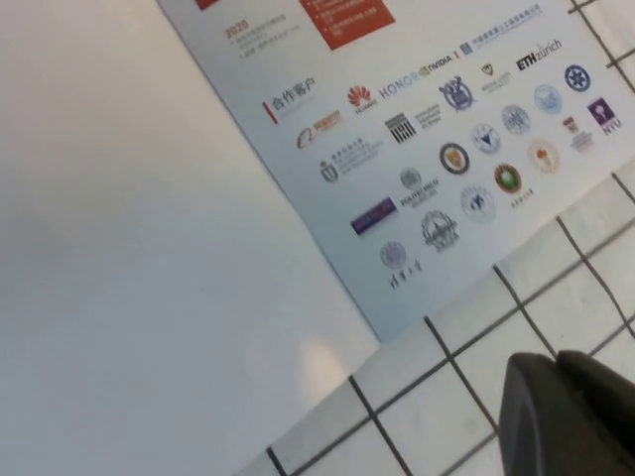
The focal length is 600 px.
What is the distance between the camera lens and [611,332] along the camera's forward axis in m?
0.336

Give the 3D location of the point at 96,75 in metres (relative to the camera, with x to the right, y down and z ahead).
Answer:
(-0.097, -0.076, 0.270)

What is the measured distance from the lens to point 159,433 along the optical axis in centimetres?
25.9

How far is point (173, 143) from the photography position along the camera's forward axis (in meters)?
0.275

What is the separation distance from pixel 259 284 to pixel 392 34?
0.539 ft

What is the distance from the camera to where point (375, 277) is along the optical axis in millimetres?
305

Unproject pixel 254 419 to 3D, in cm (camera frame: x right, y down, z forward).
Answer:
(-2.8, 8.1, 27.8)

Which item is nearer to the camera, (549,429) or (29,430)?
(549,429)

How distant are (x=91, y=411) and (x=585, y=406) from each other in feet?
0.693

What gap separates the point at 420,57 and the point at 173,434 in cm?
23.8

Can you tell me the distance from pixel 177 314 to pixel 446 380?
14.0cm

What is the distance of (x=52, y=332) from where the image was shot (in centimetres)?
25.0

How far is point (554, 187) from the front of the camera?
34.4 centimetres

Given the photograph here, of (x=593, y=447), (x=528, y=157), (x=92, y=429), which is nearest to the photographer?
(x=593, y=447)

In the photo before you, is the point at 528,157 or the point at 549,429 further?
the point at 528,157

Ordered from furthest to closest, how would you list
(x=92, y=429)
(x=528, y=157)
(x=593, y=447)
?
1. (x=528, y=157)
2. (x=92, y=429)
3. (x=593, y=447)

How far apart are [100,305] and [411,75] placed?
204 mm

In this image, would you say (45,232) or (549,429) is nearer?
(549,429)

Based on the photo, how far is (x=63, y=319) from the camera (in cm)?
25.0

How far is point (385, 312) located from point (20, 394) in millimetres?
169

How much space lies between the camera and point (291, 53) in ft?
1.047

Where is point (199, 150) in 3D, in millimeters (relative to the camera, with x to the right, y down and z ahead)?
(-53, -45, 279)

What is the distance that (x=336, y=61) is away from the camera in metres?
0.325
